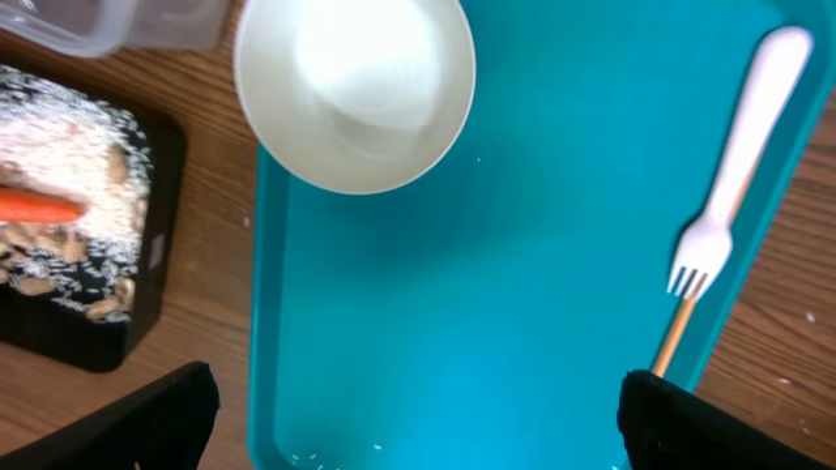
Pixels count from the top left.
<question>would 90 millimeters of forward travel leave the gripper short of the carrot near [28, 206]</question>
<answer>yes</answer>
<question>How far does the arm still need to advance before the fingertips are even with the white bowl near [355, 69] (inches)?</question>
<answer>The white bowl near [355, 69] is 7.6 inches ahead.</answer>
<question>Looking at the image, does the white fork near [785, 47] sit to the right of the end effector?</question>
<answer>yes</answer>
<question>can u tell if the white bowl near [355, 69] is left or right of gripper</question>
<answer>Confirmed: left.</answer>
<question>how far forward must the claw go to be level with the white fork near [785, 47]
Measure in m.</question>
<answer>The white fork near [785, 47] is 0.167 meters ahead.</answer>
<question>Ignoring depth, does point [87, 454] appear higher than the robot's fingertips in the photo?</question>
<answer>No.</answer>
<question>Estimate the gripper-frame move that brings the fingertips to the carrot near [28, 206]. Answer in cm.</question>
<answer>In the end effector's own frame, reaching the carrot near [28, 206] takes a move of 24.5 centimeters to the left, 2.8 centimeters down and 17.3 centimeters forward.</answer>
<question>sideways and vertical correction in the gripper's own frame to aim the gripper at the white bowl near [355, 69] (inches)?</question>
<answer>To line the gripper up with the white bowl near [355, 69] in its own frame, it should move 1.4 inches to the left and 2.0 inches up.</answer>
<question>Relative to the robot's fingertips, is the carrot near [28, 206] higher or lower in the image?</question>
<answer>The carrot near [28, 206] is higher in the image.</answer>
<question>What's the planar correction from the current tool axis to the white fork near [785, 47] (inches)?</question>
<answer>To center the white fork near [785, 47] on the tool axis, the gripper moves 7.4 inches to the right and 2.5 inches up.</answer>
